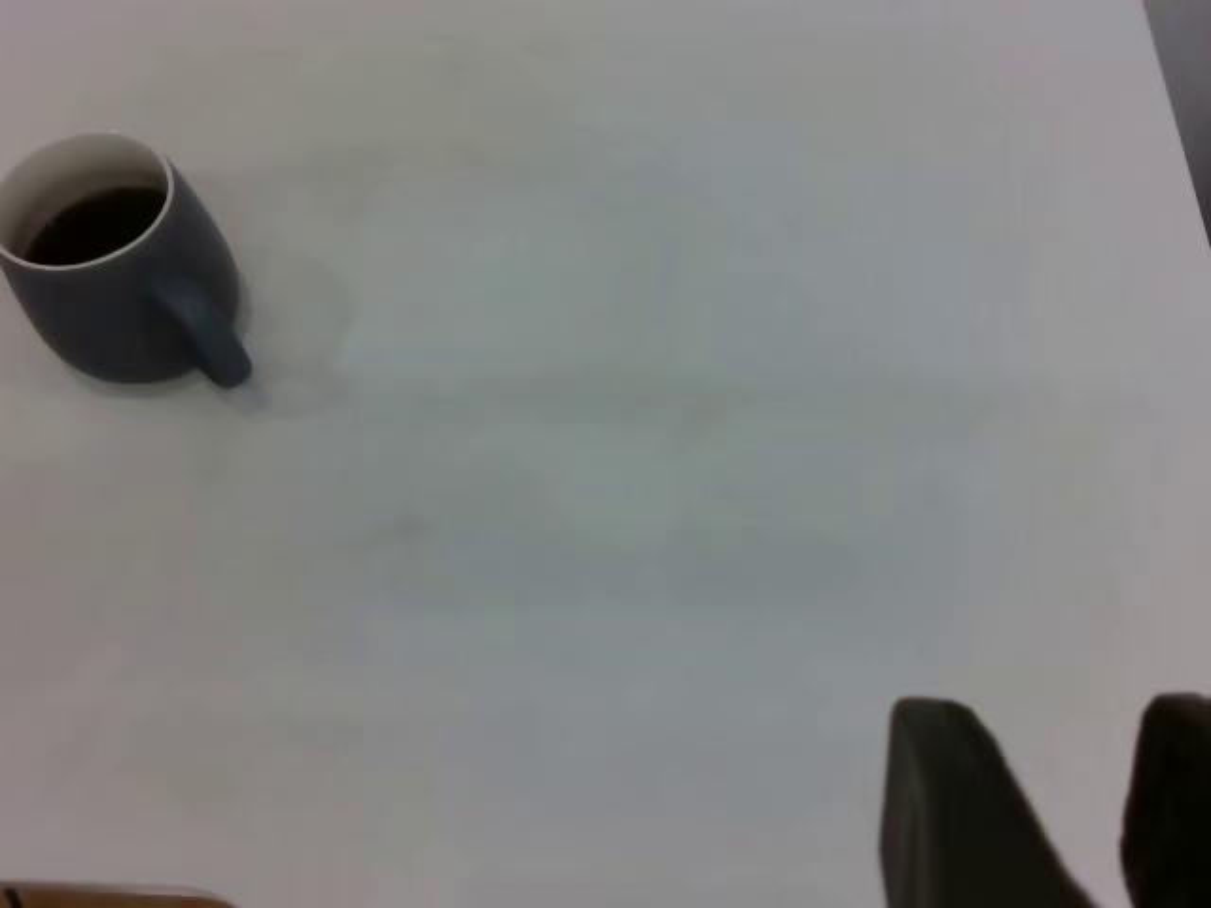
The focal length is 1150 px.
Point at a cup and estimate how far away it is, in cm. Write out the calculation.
Location: (114, 282)
Opposite edges: (37, 329), (213, 221)
Span in the image = √((213 - 37)² + (329 - 221)²) = 206 px
Real span ≈ 9.2 cm
Depth = focal length × real span / span in the image = 1150 × 9.2 / 206 = 51.4 cm
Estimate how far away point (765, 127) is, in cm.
64.4
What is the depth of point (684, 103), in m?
0.653
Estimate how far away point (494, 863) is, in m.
0.448
